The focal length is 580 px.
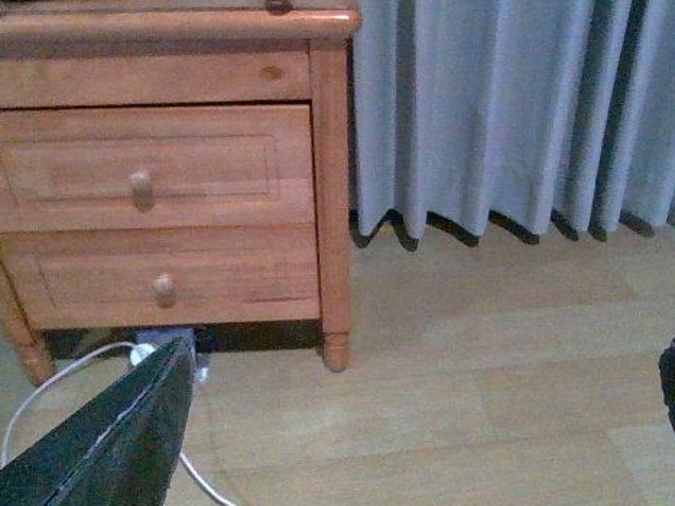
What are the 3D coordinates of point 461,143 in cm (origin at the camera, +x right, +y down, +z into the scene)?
(21.5, -18.9, 97.8)

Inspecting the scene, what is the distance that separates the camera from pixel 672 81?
2.948ft

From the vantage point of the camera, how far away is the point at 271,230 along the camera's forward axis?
70.9cm

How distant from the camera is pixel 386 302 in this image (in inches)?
39.49

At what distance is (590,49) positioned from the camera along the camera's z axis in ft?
2.952

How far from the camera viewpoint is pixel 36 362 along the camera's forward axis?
81.2 cm

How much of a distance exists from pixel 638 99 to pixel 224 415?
81.5 cm

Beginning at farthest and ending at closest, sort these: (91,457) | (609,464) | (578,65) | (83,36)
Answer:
(578,65) > (609,464) > (83,36) > (91,457)

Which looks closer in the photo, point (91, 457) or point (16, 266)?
point (91, 457)

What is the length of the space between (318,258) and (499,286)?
0.434 metres

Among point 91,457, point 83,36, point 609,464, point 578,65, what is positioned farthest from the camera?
point 578,65

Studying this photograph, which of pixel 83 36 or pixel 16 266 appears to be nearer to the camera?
pixel 83 36

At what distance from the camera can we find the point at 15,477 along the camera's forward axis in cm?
7.2

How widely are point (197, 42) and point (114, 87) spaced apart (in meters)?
0.099

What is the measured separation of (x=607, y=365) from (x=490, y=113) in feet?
1.427

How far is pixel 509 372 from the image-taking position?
2.789 ft

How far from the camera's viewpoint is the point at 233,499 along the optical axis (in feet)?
2.285

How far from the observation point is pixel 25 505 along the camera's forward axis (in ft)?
0.222

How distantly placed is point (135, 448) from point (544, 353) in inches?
34.64

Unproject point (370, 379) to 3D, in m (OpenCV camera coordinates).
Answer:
(0.050, 0.185, 0.853)

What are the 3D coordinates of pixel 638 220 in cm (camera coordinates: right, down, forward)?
(60.2, -6.5, 110.8)

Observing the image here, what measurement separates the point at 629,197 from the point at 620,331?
292 mm

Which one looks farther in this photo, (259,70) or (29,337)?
(29,337)
